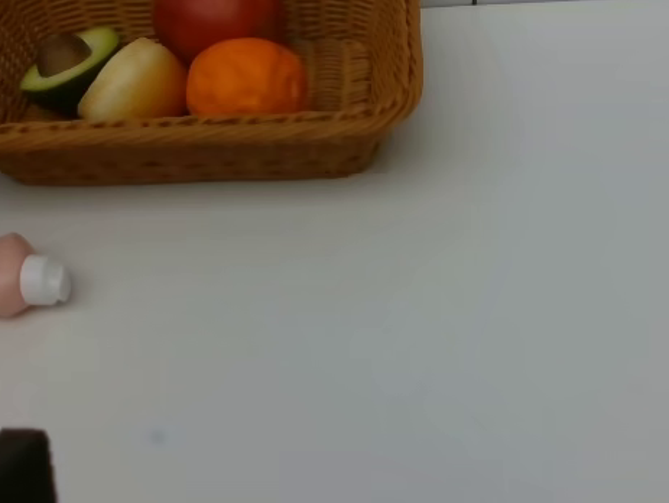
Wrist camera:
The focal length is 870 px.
depth at the surface at (643, 252): 47 cm.
the surface at (643, 499) depth estimate: 37 cm.
the surface at (130, 279) distance to camera: 49 cm.
distance the surface at (661, 269) to the surface at (643, 499): 14 cm.
the surface at (661, 269) z distance from camera: 46 cm.
proximity winner the surface at (467, 337) vs the surface at (387, 187): The surface at (467, 337).
camera-to-surface at (344, 49) distance: 63 cm.
